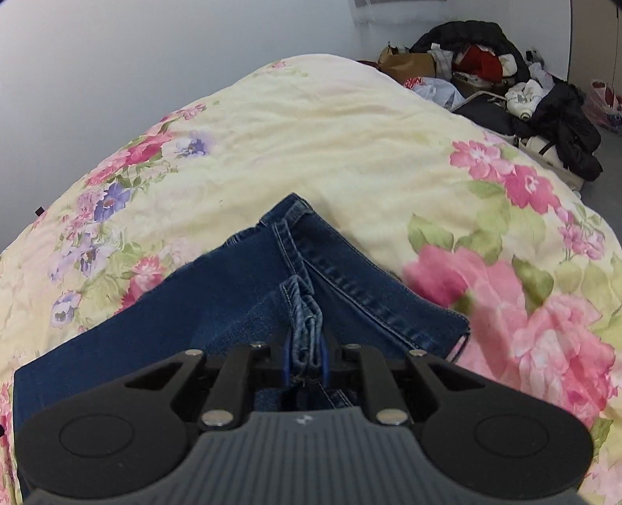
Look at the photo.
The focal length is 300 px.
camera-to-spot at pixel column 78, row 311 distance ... 31.2 centimeters.
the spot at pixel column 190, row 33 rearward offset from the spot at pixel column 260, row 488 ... 117.4 centimeters.
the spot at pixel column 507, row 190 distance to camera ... 23.4 centimeters.
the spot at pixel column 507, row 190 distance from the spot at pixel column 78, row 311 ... 53.0 centimeters.
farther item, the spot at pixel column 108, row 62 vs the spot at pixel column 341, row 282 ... The spot at pixel column 108, row 62.
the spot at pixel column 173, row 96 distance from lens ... 142.8 centimeters.
